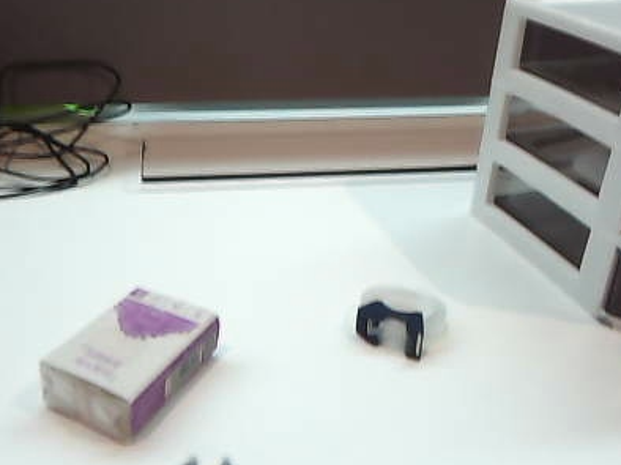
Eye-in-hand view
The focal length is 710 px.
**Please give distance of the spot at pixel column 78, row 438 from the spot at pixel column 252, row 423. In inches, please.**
approx. 3.2 inches

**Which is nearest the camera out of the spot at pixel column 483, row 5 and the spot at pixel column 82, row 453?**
the spot at pixel column 82, row 453

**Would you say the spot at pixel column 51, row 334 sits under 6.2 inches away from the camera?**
nope

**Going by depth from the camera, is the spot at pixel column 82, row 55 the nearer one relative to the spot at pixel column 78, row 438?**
nope

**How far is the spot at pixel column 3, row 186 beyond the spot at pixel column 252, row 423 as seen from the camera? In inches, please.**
approx. 8.0 inches

